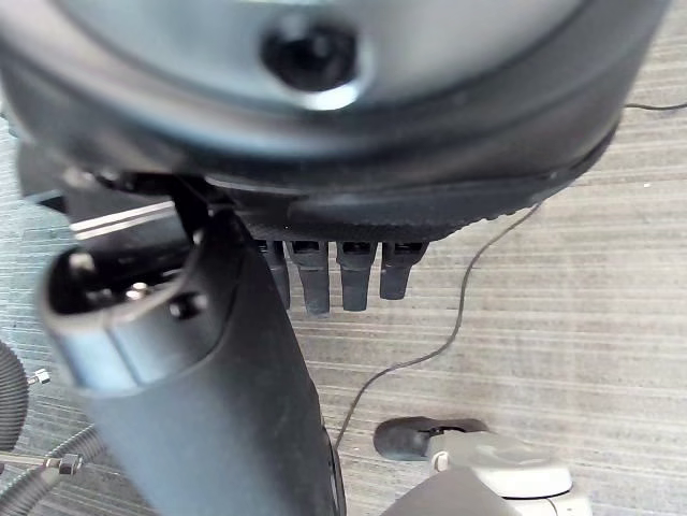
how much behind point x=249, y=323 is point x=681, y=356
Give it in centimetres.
Point x=681, y=356 is 43.1 centimeters farther back.
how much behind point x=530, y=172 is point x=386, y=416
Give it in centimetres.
Point x=386, y=416 is 57.4 centimeters farther back.
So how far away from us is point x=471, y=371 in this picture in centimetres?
It's 59.3 centimeters away.
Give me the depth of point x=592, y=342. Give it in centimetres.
The camera is 53.5 centimeters from point x=592, y=342.
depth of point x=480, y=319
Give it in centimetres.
Roughly 59.5 centimeters.
